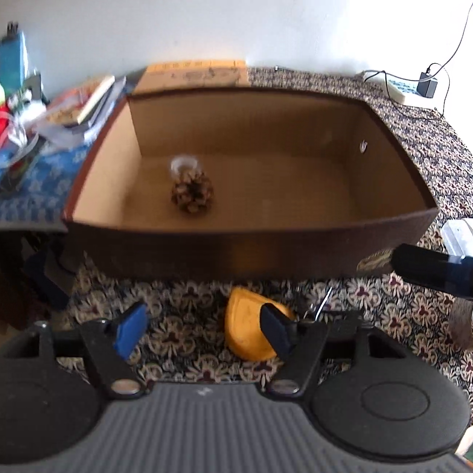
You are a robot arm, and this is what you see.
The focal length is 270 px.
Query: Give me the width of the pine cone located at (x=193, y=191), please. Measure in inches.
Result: The physical width of the pine cone located at (x=193, y=191) comes out to 2 inches.
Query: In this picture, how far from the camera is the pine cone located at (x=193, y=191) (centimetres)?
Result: From the viewpoint of this photo, the pine cone located at (x=193, y=191) is 30 centimetres away.
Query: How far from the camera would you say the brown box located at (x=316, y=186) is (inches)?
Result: The distance between the lens and the brown box located at (x=316, y=186) is 13 inches.
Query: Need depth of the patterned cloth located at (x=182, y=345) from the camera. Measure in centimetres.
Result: The patterned cloth located at (x=182, y=345) is at a depth of 23 centimetres.
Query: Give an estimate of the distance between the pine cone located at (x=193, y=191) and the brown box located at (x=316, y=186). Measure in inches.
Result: The brown box located at (x=316, y=186) lies at a distance from the pine cone located at (x=193, y=191) of about 6 inches.
